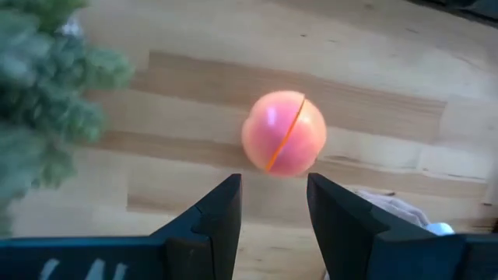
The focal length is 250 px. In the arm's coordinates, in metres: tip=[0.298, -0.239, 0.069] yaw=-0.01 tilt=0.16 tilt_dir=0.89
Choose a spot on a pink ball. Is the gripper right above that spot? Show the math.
Pink ball: at (284, 128)
Going straight down, the gripper lands at: (263, 156)
Offset right in the image ≈ 0.011 m
Offset up in the image ≈ 0.017 m
Image right, in the arm's axes = (cos(yaw), sin(yaw)) = (cos(-0.01), sin(-0.01)) = (1.000, -0.010)
Image up, in the arm's axes = (-sin(yaw), cos(yaw)) = (0.010, 1.000)
Move = offset right * image right + offset up * image up = 0.011 * (1.000, -0.010) + 0.017 * (0.010, 1.000) = (0.011, 0.017) m
Goal = tip + move = (0.298, -0.239) + (0.011, 0.017) = (0.309, -0.222) m
Distance to move = sqrt(0.011^2 + 0.017^2) = 0.02025 m
Lined up (within 0.02 m)? 0.02025 >= 0.02, so no
